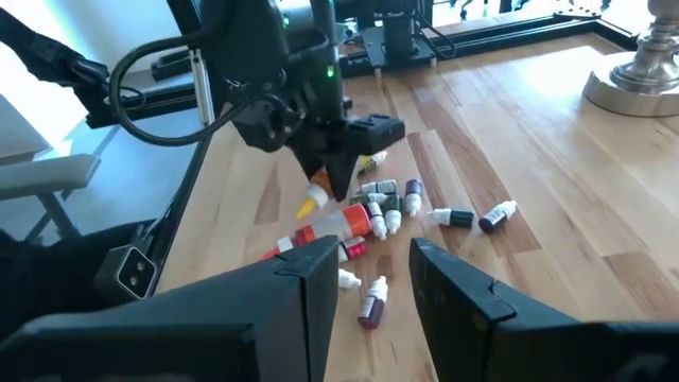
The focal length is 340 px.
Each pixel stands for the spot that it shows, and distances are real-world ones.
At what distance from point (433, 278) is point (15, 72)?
3302mm

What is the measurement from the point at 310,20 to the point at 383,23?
42.0 cm

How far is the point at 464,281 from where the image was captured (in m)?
0.074

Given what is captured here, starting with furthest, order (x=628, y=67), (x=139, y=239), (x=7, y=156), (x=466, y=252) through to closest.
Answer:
(x=7, y=156)
(x=628, y=67)
(x=139, y=239)
(x=466, y=252)

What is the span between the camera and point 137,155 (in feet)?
7.443

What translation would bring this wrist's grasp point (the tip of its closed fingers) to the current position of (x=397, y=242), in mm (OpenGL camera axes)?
(44, -37, -259)

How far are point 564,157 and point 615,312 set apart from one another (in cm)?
20.3

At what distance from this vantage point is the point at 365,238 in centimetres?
37.9

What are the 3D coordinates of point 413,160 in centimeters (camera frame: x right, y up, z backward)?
(8.9, 4.0, -46.3)

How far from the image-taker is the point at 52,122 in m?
2.585

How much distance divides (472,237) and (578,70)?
0.403 metres

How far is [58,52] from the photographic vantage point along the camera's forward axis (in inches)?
23.35

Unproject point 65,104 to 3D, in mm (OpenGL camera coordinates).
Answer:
(-2238, 682, -2712)

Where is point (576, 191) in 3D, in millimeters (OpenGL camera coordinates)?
(253, -1, -377)

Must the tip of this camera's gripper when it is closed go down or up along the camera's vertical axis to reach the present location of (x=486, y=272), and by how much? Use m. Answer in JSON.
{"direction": "down", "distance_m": 0.059}

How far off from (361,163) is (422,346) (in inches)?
9.89

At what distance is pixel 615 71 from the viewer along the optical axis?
18.67 inches

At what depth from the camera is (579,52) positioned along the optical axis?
0.601m

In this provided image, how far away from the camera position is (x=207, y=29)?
0.776 ft

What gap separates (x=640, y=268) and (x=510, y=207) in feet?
0.385

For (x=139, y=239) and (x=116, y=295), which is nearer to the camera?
(x=116, y=295)

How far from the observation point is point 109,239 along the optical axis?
0.600 m

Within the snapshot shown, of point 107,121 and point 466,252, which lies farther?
point 107,121

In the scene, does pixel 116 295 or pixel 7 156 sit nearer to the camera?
pixel 116 295

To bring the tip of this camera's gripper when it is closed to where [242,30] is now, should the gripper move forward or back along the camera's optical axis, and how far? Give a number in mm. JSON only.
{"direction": "forward", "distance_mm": 123}

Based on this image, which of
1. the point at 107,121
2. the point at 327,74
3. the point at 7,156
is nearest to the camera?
the point at 327,74

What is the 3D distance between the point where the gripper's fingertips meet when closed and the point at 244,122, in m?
0.219
